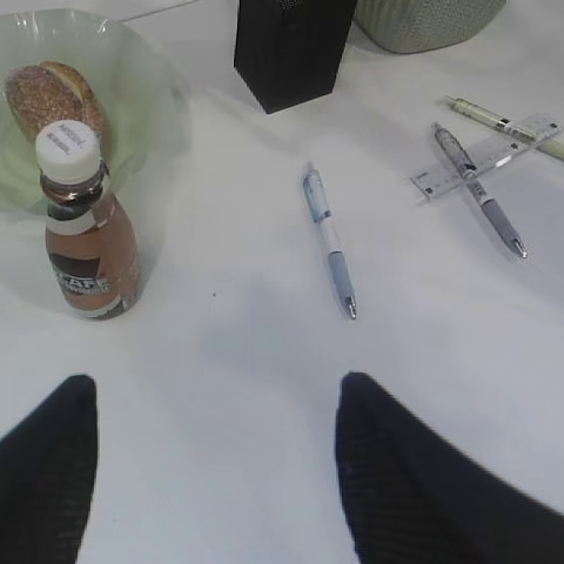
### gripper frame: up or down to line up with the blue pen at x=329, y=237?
down

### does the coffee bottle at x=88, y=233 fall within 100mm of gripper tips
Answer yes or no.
No

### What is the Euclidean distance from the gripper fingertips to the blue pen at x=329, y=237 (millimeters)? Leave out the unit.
356

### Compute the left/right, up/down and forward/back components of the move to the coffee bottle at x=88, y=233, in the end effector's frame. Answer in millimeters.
73 to the left, 33 down, 221 forward

